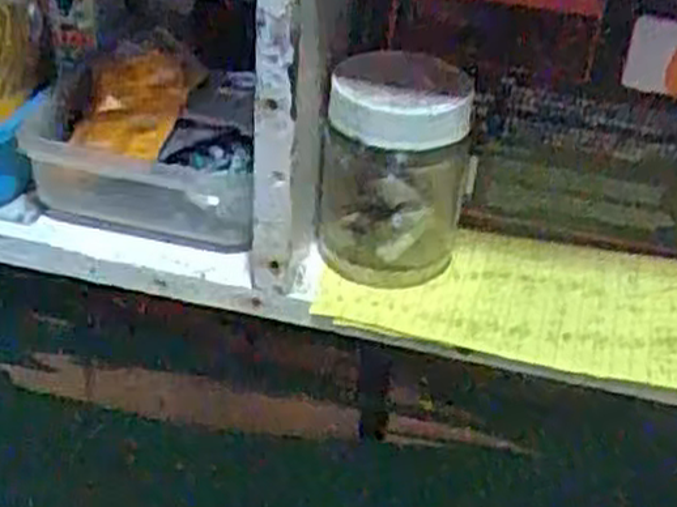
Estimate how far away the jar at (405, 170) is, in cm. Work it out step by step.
Opposite edges: (405, 50), (385, 289)
True span ≈ 12.5 cm
Span in the image = √((405 - 385)² + (289 - 50)²) = 240 px
Focal length ≈ 980 px
Distance from the camera = focal length × true span / span in the image = 980 × 12.5 / 240 = 51.0 cm
